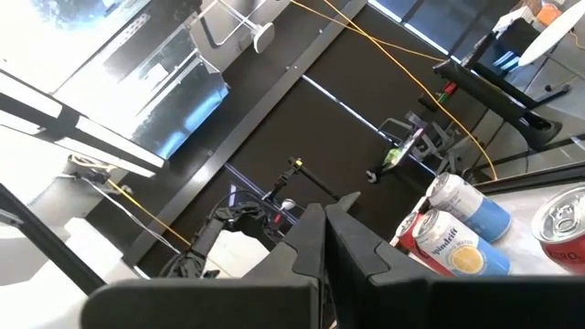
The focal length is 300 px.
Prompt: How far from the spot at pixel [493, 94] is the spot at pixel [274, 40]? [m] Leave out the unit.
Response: 2.478

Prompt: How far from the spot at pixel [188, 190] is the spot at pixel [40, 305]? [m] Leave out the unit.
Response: 1.763

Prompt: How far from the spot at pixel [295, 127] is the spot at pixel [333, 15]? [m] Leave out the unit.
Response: 1.540

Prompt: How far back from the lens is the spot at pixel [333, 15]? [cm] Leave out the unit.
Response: 374.8

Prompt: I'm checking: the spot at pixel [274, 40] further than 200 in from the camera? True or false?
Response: false

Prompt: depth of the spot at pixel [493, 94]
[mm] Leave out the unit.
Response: 2499

